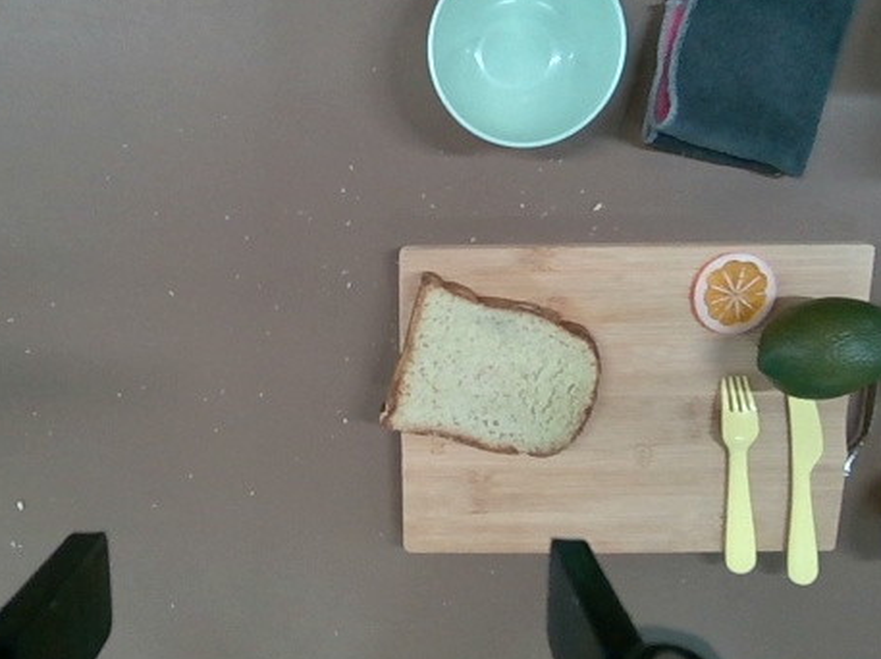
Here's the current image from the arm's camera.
gripper pushed 19 in where it points... still short of the bread at (498, 376)?

Nope

Approach-axis distance from fingertips to the pale green bowl at (527, 41), please. I need it in inches.

13.6

Does the bread at (498, 376) lie on the left-hand or right-hand side of the gripper?

right

To aim at the pale green bowl at (527, 41), where should the TCP go, across and up or down (inches)?

right 4.2 / up 7.1

